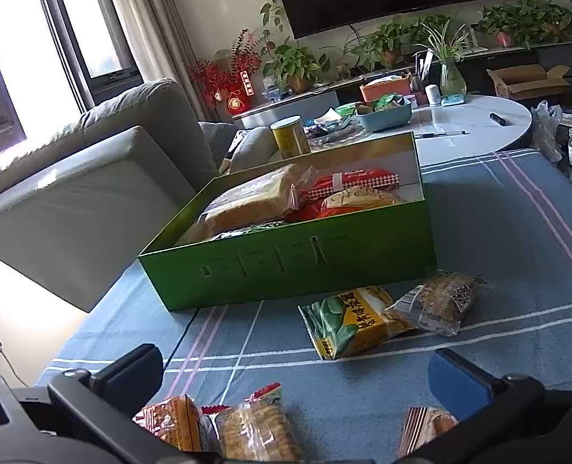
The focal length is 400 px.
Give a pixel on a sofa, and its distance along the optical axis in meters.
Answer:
(84, 184), 0.641 meters

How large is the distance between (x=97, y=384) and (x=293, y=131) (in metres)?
1.00

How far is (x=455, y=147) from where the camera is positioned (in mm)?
818

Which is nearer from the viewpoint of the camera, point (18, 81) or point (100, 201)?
point (100, 201)

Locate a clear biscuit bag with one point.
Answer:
[442, 302]

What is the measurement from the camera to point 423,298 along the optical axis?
25.2 cm

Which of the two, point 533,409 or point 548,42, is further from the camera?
point 548,42

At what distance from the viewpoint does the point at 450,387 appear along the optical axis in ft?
0.34

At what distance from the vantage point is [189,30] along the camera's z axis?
2453mm

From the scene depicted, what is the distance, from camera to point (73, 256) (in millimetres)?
799

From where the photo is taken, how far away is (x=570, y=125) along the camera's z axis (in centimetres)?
87.7

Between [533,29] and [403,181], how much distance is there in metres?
2.37

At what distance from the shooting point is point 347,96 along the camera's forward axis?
92.58 inches

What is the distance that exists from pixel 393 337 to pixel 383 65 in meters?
2.33

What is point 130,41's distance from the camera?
2121mm

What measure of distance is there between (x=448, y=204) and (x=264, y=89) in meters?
2.30

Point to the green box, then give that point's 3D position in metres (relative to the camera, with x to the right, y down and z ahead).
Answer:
(292, 261), at (0.005, 0.024, 0.336)

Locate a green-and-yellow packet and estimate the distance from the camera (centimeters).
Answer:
(349, 321), 27.5 centimeters

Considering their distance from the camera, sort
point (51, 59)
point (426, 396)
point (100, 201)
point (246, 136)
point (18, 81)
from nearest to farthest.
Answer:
point (426, 396) → point (100, 201) → point (246, 136) → point (18, 81) → point (51, 59)

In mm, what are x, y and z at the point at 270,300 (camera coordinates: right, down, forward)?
(-14, 61, 360)

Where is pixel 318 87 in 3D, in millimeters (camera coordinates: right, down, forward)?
(198, -895, 2396)
